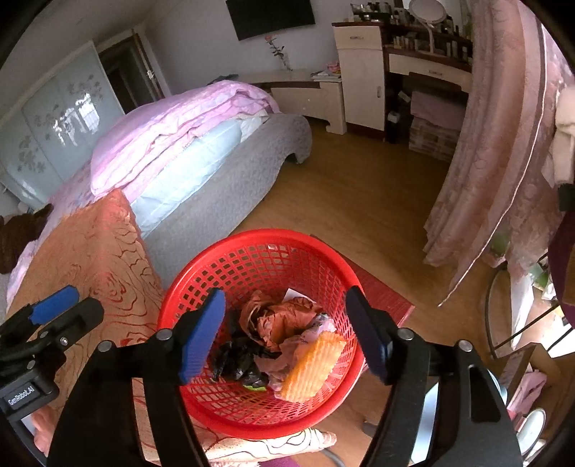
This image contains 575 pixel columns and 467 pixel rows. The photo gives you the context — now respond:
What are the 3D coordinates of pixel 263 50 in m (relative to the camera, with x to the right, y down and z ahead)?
(-0.216, -1.795, 1.552)

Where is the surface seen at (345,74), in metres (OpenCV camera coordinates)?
(0.354, -0.965, 1.024)

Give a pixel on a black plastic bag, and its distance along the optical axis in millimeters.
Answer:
(233, 360), 222 millimeters

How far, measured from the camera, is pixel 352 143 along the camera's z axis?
1.297 metres

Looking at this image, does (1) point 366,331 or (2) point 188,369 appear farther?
(1) point 366,331

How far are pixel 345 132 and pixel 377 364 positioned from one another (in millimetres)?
1581

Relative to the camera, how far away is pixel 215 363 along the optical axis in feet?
0.725

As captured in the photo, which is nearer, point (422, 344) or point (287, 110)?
point (422, 344)

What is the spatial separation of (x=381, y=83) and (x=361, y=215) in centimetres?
79.6

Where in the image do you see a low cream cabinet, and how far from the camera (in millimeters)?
[305,93], 1295 millimeters

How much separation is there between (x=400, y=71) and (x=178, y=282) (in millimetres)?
1295

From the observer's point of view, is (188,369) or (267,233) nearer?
(188,369)

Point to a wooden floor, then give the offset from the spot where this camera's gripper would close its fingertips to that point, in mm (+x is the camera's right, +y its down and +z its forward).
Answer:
[344,194], offset (285, -243, 903)

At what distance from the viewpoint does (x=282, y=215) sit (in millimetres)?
1024

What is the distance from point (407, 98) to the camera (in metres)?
1.046

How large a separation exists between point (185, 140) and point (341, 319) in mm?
855

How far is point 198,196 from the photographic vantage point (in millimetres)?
833

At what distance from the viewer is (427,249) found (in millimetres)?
670

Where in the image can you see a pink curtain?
(504,144)

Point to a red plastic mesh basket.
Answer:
(259,252)

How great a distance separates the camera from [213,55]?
6.313 feet

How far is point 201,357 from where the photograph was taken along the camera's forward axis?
7.5 centimetres

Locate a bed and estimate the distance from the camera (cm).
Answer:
(230,171), 88.0 cm
